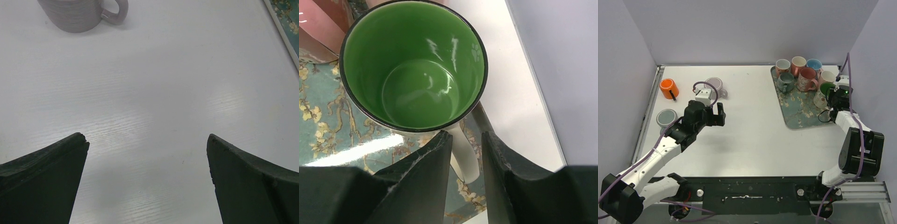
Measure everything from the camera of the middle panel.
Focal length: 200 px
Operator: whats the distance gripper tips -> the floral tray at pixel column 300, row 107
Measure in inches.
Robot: 7.8
